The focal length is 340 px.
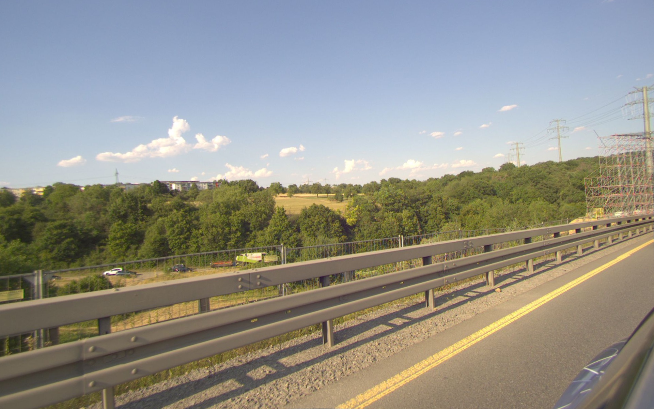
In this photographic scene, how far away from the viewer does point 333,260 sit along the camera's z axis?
57.4 metres

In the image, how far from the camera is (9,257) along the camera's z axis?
85.9 ft

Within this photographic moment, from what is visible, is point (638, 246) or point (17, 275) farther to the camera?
point (17, 275)

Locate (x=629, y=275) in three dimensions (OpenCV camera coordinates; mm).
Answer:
(6122, 1444, 6753)

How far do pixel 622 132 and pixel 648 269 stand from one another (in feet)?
274

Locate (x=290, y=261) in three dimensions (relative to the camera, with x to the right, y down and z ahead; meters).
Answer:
(-5.68, 10.39, 59.93)

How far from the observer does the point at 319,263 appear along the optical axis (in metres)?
56.5

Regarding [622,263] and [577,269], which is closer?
[577,269]

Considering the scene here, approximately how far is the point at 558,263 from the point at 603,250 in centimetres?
350

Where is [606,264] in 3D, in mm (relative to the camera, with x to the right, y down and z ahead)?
(6663, 1444, 7948)

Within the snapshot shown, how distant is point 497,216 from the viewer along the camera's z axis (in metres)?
75.5

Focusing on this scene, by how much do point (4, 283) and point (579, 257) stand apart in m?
37.3

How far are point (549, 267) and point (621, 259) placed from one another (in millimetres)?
2677

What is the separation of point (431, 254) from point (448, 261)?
59.6 metres

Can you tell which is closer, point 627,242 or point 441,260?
point 441,260

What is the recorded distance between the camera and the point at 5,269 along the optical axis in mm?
25955

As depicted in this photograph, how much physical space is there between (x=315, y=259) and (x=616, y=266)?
50408 millimetres

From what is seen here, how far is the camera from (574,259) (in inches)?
341

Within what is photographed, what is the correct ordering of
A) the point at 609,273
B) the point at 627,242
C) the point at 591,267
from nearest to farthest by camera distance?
1. the point at 609,273
2. the point at 591,267
3. the point at 627,242

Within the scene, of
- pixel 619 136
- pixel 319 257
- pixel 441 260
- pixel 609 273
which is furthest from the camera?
pixel 619 136

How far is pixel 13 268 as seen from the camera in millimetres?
26170

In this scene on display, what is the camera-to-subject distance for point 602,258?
8681 mm

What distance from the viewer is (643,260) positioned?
27.3 ft
